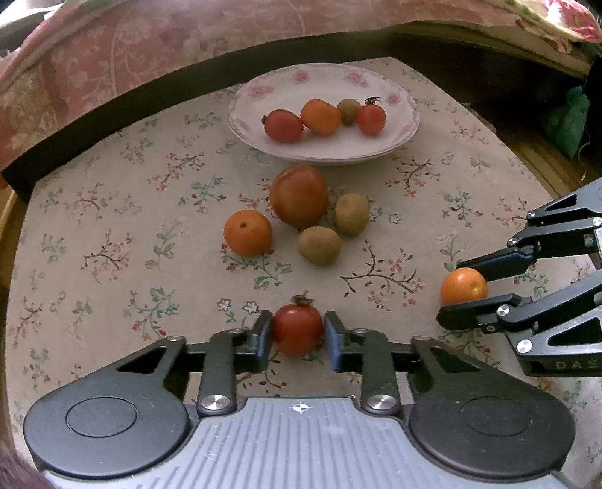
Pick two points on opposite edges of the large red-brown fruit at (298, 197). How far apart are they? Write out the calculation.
Physical size ≈ 4.0 cm
Opposite edges: (272, 207), (327, 187)
Size in pixels = √((327 − 272)² + (207 − 187)²) = 59 px
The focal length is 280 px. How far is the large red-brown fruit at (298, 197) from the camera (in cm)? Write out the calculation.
Depth = focal length × physical size ÷ size in pixels = 280 × 4.0 ÷ 59 = 19.0 cm
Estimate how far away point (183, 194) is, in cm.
23.0
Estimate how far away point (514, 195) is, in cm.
21.7
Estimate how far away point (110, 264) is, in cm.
19.5
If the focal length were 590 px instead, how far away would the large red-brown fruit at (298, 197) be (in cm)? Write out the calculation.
Depth = focal length × physical size ÷ size in pixels = 590 × 4.0 ÷ 59 = 40.0 cm
